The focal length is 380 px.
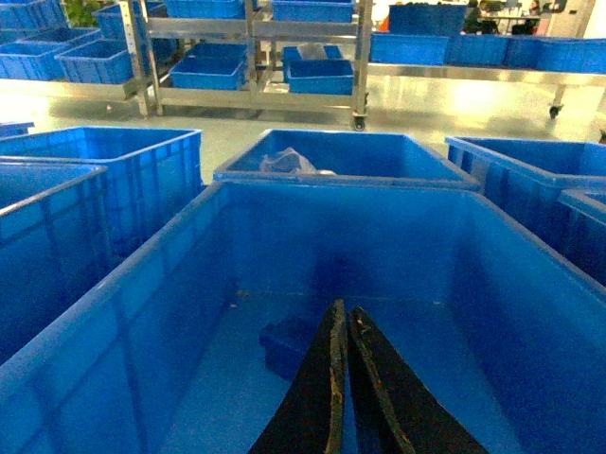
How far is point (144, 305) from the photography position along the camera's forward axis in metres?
0.266

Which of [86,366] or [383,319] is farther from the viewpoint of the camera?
[383,319]

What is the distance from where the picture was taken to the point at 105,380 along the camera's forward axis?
8.68 inches

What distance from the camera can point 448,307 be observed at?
0.487m

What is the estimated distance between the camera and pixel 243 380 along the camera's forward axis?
14.98 inches

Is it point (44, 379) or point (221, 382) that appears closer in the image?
point (44, 379)

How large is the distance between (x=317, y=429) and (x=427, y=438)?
0.017 metres

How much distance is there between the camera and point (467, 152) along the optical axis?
789mm

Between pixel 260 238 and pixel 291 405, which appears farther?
pixel 260 238

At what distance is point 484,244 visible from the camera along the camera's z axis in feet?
1.321

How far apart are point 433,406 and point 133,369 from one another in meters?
0.242

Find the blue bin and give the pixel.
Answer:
(398, 237)

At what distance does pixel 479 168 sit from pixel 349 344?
736mm

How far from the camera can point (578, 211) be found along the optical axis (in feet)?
1.449

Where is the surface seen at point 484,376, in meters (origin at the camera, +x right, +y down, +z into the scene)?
(0.177, 0.147, 0.389)

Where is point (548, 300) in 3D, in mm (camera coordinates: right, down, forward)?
(180, 50, 288)

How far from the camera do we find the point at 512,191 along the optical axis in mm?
599

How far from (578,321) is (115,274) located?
1.009 feet
